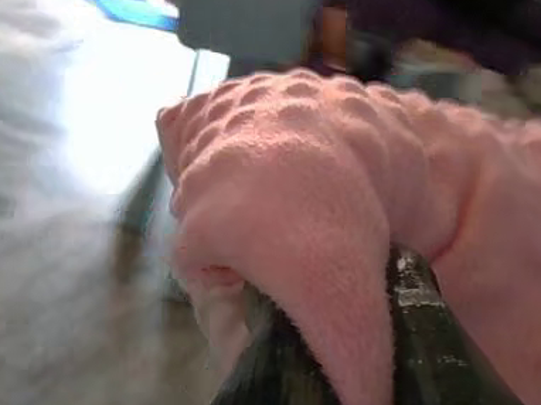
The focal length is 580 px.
[request] What is the distance between the surface at (191,121) and the surface at (283,145), measured point to point? Measure in meters. Leave out the unit.
[reply] 0.078
[request] Tell me how far into the scene the pink fabric at (315,261) sits, measured from the camera. Measure in meters. Leave out the unit.
[reply] 0.068
